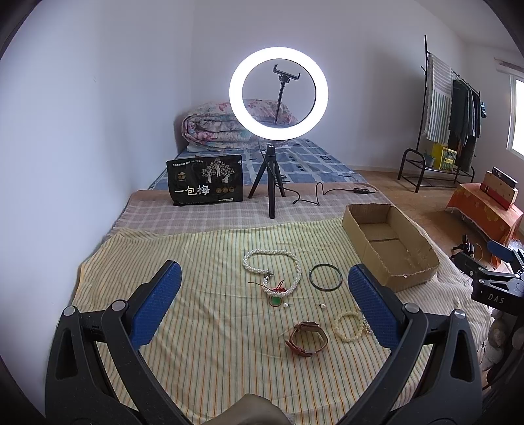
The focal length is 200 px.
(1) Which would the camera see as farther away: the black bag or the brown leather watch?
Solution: the black bag
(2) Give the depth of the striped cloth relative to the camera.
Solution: around 273 mm
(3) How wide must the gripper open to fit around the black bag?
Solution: around 147 mm
